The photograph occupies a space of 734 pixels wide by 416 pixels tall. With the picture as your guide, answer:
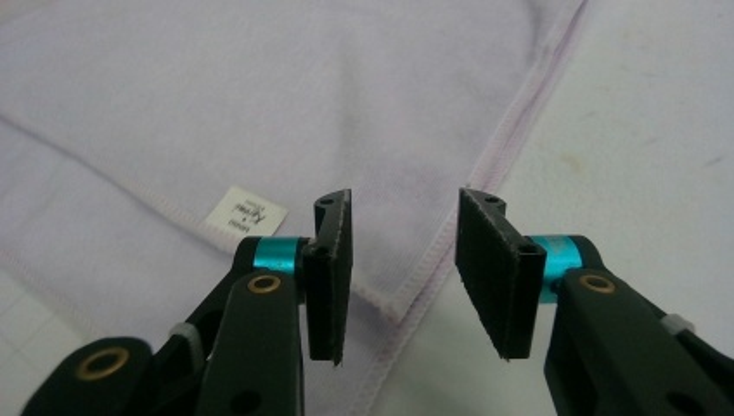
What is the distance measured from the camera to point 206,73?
22.0 cm

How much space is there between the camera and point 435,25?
22.7cm

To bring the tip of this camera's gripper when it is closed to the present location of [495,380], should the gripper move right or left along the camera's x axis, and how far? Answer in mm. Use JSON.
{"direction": "right", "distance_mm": 30}

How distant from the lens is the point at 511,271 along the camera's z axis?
71mm

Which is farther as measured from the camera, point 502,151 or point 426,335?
point 502,151

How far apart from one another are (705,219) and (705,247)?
13 millimetres

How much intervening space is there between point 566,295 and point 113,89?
254mm

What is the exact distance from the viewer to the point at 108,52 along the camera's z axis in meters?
0.24

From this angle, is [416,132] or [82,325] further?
[416,132]

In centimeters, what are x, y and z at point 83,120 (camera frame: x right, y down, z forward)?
(-15.5, -4.8, 20.4)

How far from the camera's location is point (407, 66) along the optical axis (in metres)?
0.20

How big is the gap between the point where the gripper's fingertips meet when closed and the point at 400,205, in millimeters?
42

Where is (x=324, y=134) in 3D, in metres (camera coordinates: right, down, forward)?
(-0.020, -0.035, 0.181)

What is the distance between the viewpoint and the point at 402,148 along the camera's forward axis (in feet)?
0.56

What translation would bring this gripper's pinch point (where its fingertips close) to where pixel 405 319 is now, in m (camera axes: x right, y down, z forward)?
(0.004, 0.031, 0.013)

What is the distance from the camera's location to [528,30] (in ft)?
0.71

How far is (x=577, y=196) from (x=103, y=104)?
0.809ft

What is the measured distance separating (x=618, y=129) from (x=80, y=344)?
0.23 metres

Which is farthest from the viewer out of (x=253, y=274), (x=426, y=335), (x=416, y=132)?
(x=416, y=132)

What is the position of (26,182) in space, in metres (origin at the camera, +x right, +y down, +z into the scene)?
(-0.164, -0.012, 0.180)

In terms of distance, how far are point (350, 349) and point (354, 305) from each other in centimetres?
1.5

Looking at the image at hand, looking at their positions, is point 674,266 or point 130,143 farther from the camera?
point 130,143

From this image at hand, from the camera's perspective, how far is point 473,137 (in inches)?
6.71

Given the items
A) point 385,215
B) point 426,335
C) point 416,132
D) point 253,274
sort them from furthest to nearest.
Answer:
point 416,132 > point 385,215 > point 426,335 > point 253,274

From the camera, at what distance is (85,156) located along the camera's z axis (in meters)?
0.19

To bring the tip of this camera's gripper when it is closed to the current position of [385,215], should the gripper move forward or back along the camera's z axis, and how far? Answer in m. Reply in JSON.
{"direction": "forward", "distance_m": 0.038}

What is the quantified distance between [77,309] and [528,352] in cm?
15.4
